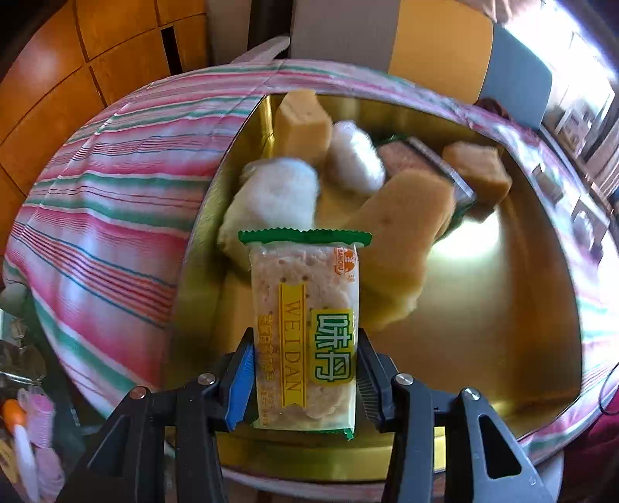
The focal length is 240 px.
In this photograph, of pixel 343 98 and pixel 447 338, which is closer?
pixel 447 338

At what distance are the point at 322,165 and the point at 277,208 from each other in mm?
69

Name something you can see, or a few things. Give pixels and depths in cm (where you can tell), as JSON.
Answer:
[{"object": "gold tin", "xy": [503, 348]}, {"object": "green-edged cracker packet", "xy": [306, 329], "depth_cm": 9.7}, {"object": "striped bed", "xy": [116, 217], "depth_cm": 17.9}]

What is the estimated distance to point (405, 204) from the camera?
0.117m

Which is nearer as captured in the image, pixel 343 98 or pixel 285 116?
pixel 285 116

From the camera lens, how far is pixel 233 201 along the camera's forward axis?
13.6 cm

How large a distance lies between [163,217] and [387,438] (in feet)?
0.777

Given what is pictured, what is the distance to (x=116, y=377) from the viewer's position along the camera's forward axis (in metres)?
0.119

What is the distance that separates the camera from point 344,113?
19.5 cm

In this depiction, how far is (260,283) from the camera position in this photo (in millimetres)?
100

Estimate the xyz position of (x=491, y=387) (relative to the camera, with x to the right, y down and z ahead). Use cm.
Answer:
(14.2, 8.9, 12.1)

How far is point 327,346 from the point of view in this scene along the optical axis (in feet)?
0.315

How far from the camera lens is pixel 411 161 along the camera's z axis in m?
0.175

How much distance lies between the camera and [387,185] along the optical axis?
129 mm

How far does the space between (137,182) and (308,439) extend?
280 mm

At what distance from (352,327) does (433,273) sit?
0.328ft

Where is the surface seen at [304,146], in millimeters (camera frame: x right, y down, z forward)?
(0, -87, 152)

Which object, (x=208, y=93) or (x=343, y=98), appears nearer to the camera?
(x=343, y=98)
